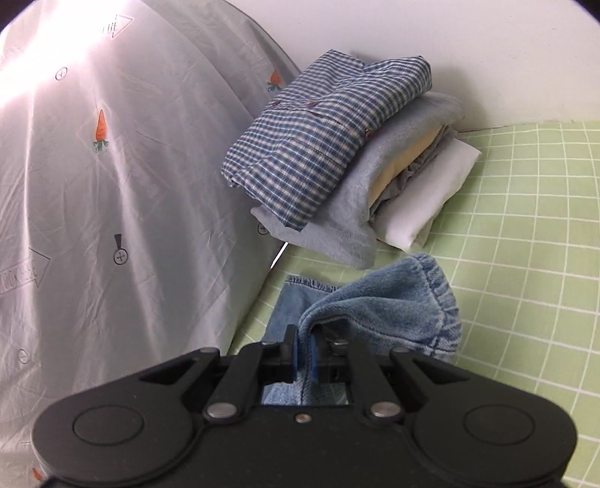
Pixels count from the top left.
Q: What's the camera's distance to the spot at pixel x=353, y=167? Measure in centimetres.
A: about 28.9 centimetres
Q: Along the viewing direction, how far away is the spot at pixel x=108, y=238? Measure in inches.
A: about 14.6 inches
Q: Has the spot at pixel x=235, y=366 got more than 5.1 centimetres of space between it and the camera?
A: yes
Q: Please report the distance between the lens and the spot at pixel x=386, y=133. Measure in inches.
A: about 10.9 inches
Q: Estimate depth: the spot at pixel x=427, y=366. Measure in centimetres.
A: about 7.6 centimetres
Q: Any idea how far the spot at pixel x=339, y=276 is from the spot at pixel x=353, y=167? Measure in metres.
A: about 0.200 metres
